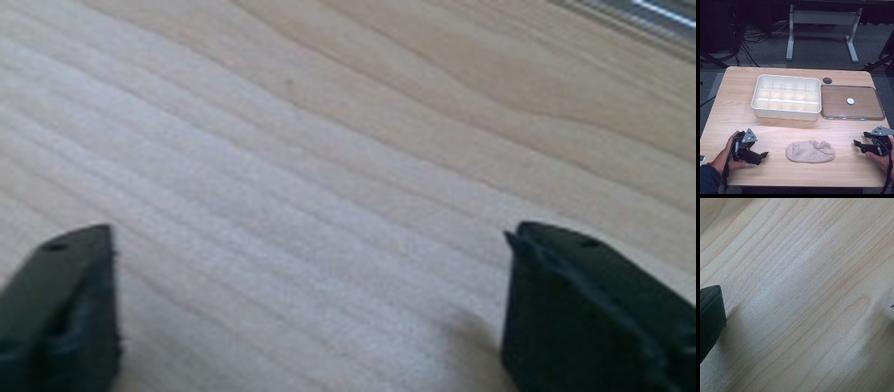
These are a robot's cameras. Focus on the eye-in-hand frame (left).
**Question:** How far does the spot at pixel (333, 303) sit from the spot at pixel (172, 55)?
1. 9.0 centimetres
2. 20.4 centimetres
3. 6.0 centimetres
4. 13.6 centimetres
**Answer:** 3.

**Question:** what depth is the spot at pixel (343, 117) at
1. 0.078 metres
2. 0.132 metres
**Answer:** 2.

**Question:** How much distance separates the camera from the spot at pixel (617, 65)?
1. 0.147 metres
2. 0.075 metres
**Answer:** 1.

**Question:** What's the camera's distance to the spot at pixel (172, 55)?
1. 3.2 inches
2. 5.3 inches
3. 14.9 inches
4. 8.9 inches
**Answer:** 2.

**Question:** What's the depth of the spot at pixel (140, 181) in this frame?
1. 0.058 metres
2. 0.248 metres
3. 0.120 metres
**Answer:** 3.

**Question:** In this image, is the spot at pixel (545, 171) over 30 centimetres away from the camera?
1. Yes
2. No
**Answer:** 2.

